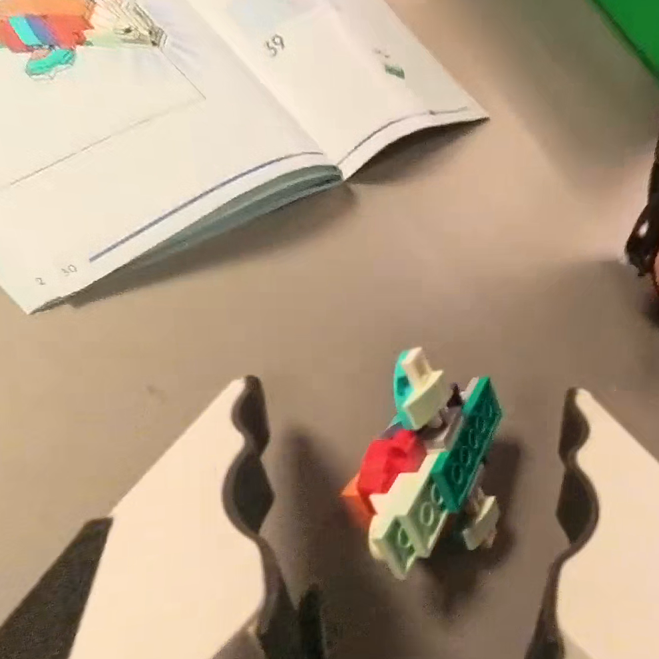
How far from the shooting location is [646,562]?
0.226 feet

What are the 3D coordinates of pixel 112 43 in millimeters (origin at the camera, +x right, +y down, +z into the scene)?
(-66, -87, 212)

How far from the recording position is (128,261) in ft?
0.579

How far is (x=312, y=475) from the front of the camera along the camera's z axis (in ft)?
0.528

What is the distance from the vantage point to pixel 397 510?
127 mm

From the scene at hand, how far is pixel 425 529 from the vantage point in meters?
0.134

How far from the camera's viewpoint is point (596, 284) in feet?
0.873

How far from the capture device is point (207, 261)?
0.638ft

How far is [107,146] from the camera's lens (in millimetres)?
192

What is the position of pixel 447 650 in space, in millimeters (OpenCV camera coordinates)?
(35, 96, 141)

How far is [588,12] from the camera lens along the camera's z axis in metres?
0.446
